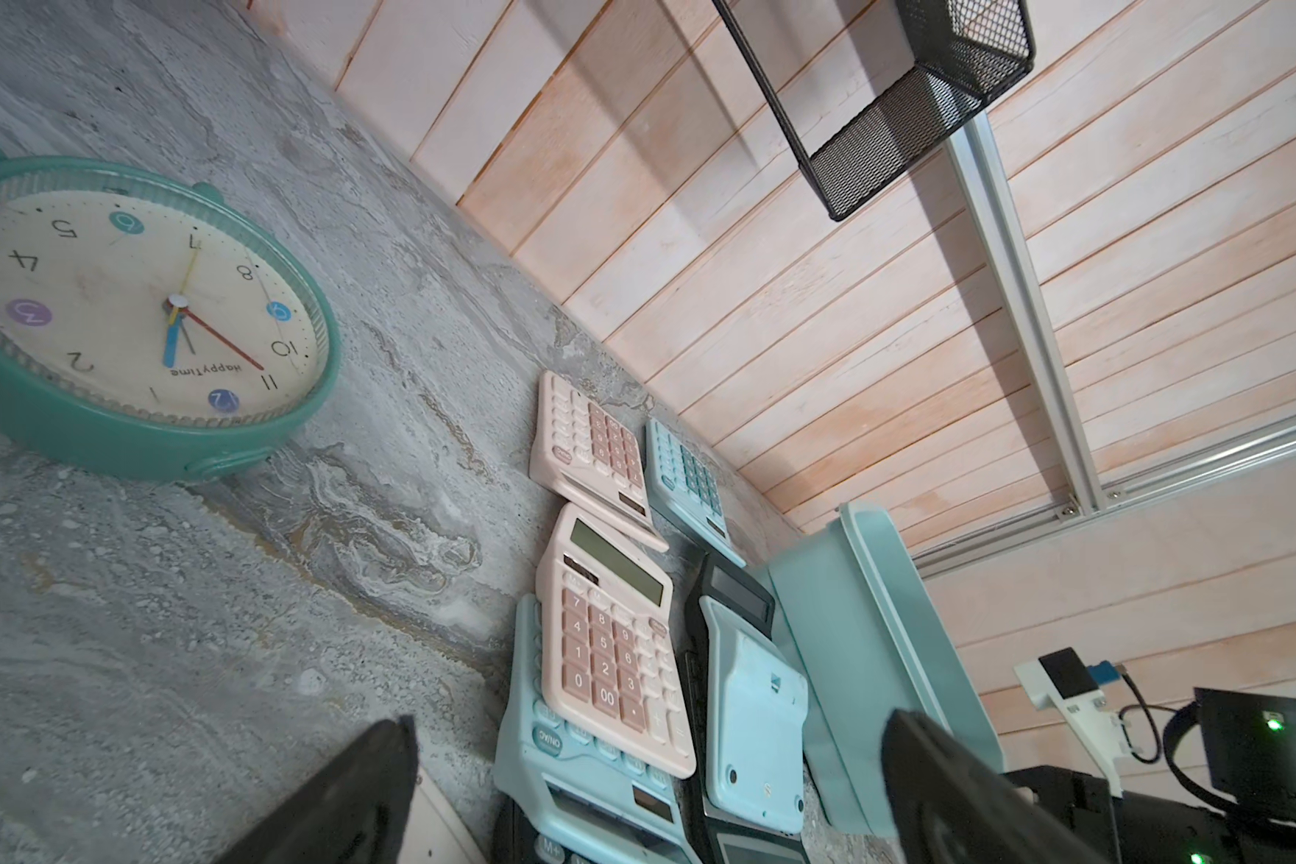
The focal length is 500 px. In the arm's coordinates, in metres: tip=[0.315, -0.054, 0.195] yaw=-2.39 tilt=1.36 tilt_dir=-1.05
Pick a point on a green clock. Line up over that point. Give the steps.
Green clock: at (149, 329)
Spot straight below the gripper: (281, 853)
Gap right in the image: about -0.130 m
Gap up in the image: about 0.132 m
Image right, in the arm's axes = (cos(yaw), sin(yaw)) = (cos(-2.39), sin(-2.39)) = (-0.731, -0.683)
Image up, in the arm's axes = (-sin(yaw), cos(yaw)) = (0.683, -0.731)
Move = gap right * image right + gap up * image up = -0.130 * (-0.731, -0.683) + 0.132 * (0.683, -0.731) = (0.185, -0.008) m
Target = tip + move = (0.315, -0.054) + (0.185, -0.008) = (0.500, -0.062) m
Distance to move = sqrt(0.185^2 + (-0.008)^2) = 0.185 m
Already lined up (within 0.02 m)? 0.185 >= 0.02, so no
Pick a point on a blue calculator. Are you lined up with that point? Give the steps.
Blue calculator: at (600, 807)
Spot straight below the gripper: (281, 853)
Gap right in the image: about 0.112 m
Gap up in the image: about 0.024 m
Image right, in the arm's axes = (cos(yaw), sin(yaw)) = (cos(-2.39), sin(-2.39)) = (-0.731, -0.683)
Image up, in the arm's axes = (-sin(yaw), cos(yaw)) = (0.683, -0.731)
Move = gap right * image right + gap up * image up = 0.112 * (-0.731, -0.683) + 0.024 * (0.683, -0.731) = (-0.065, -0.094) m
Target = tip + move = (0.315, -0.054) + (-0.065, -0.094) = (0.250, -0.148) m
Distance to move = sqrt((-0.065)^2 + (-0.094)^2) = 0.114 m
Lined up (within 0.02 m)? 0.114 >= 0.02, so no
